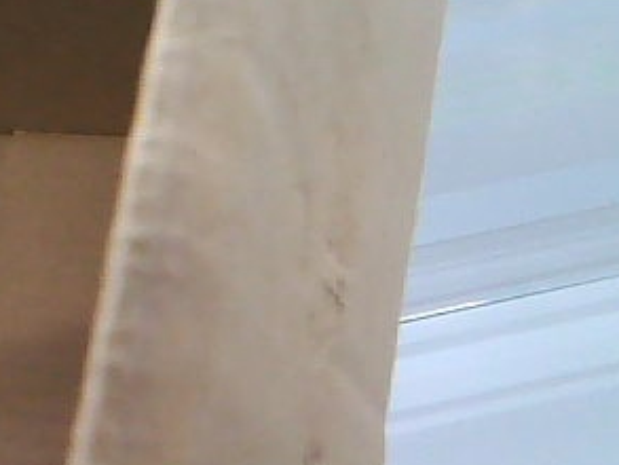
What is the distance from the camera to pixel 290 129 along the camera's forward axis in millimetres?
121

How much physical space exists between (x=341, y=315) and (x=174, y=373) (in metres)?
0.075

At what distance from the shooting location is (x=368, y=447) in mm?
189

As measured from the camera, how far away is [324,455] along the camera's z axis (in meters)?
0.149

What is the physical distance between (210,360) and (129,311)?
0.56 inches

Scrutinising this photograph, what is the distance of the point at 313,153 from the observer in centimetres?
13.3

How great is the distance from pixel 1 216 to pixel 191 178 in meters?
0.299

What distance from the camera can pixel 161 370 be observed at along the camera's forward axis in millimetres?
84

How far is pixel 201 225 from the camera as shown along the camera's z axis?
91mm

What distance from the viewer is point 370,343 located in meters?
0.186

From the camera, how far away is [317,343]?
0.145m

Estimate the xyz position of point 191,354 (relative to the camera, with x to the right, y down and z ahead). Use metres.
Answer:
(-0.010, 0.010, 0.090)

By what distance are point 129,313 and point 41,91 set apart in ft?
0.929

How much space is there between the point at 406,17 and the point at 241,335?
105 mm

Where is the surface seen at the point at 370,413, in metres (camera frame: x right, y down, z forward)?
(0.011, 0.032, 0.190)

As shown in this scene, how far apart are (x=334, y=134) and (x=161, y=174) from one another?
0.195ft

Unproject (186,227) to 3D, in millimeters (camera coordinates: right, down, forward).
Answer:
(-10, 0, 89)

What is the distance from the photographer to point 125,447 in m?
0.079
